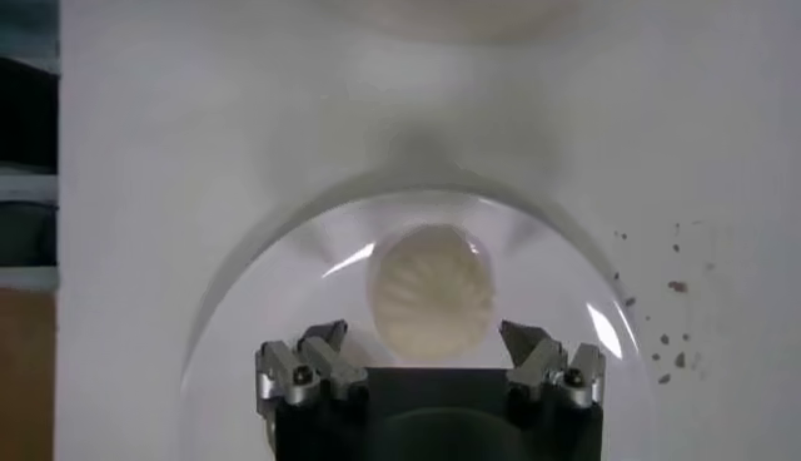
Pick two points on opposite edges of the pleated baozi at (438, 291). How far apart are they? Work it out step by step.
Actual size ~ 8.4 cm
Opposite edges: (367, 291), (493, 291)
Apparent size = 493 - 367 = 126 px
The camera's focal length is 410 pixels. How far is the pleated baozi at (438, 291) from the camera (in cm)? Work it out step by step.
Distance from the camera = focal length * actual size / apparent size = 410 * 8.4 / 126 = 27.3 cm
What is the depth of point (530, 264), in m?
0.279
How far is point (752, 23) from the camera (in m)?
0.310
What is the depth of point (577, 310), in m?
0.282
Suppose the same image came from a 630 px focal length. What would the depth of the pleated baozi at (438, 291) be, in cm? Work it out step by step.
Distance from the camera = focal length * actual size / apparent size = 630 * 8.4 / 126 = 42.0 cm
